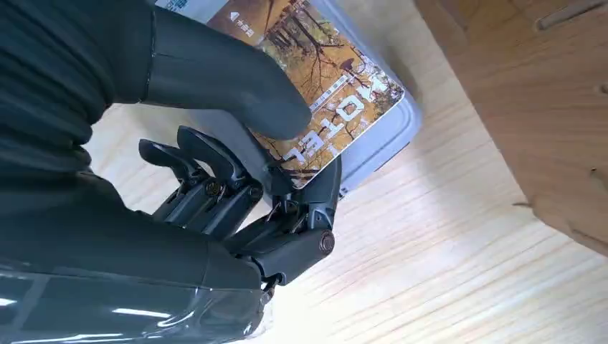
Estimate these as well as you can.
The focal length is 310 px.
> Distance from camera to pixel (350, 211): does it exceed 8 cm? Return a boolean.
true
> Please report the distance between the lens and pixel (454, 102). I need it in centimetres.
approx. 17.5 cm
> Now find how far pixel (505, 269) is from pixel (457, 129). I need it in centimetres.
approx. 9.2 cm
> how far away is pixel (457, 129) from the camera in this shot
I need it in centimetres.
approx. 17.7 cm
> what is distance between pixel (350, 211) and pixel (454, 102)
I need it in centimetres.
approx. 8.6 cm
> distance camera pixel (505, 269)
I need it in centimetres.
approx. 18.9 cm
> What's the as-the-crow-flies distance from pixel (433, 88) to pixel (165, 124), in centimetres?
approx. 15.7 cm
